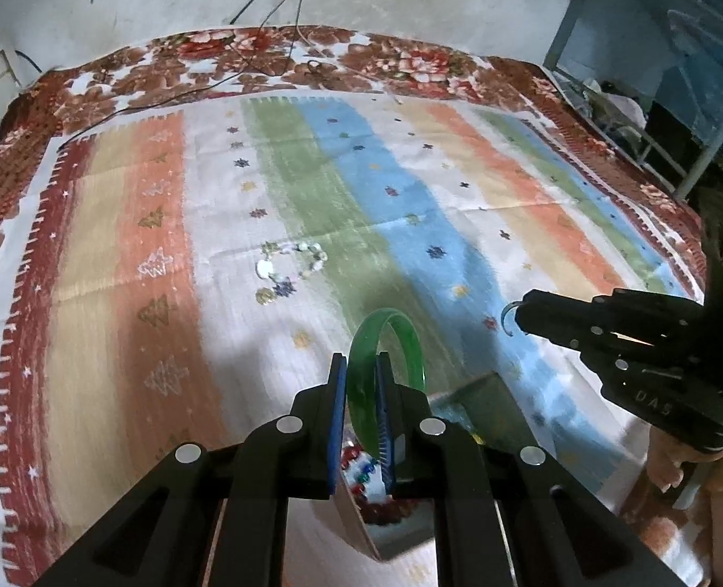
estimated 3D distance, the box near x=487, y=412 to pixel x=212, y=413 - 8.9 in
camera range to pixel x=398, y=42 - 32.2 in
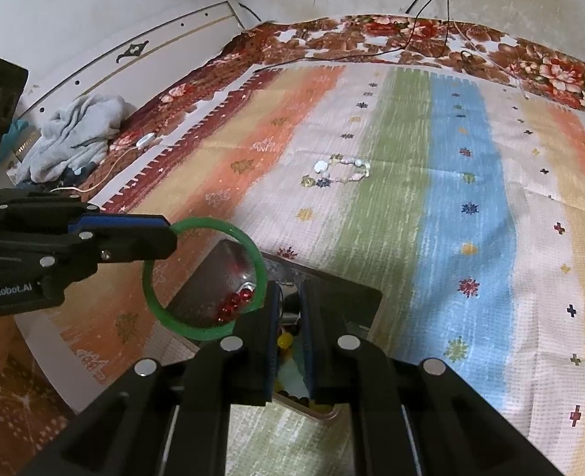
estimated 3D distance, the open jewelry box near x=336, y=293 to the striped bedspread near x=449, y=247 - 6.1 in
camera range to pixel x=415, y=167 - 13.6 in
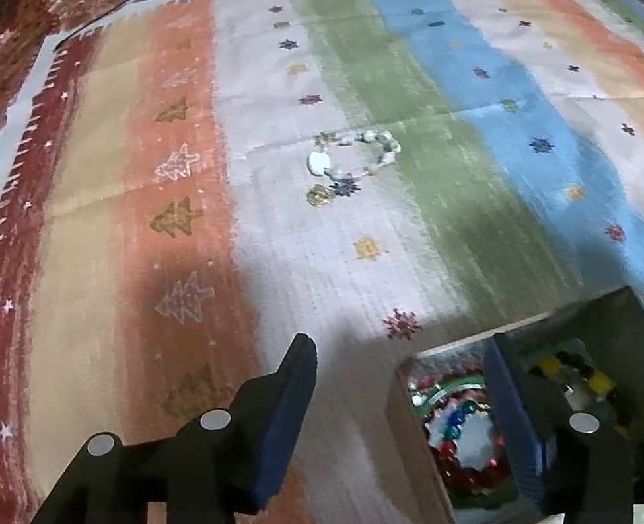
estimated 3D distance, pixel x=117, y=14 to pixel x=546, y=171 - 26.8 in
camera range to pixel x=546, y=171 - 12.3 in
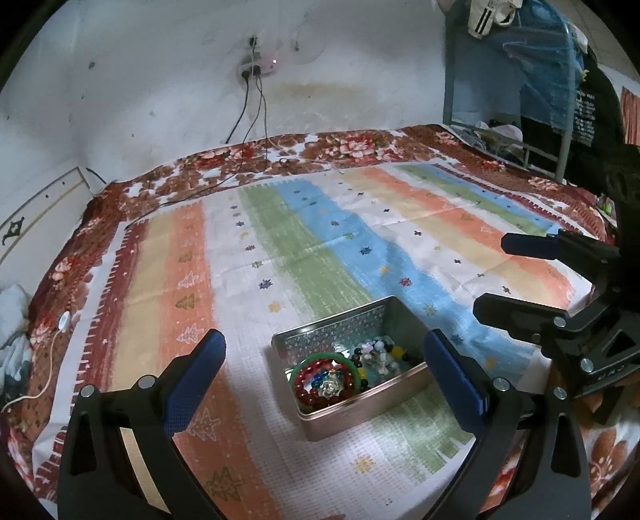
estimated 3D distance, the metal tin near x=362, y=398 to pixel x=266, y=324 - 7.3 in
camera range to the metal tin near x=362, y=398 - 6.7 in
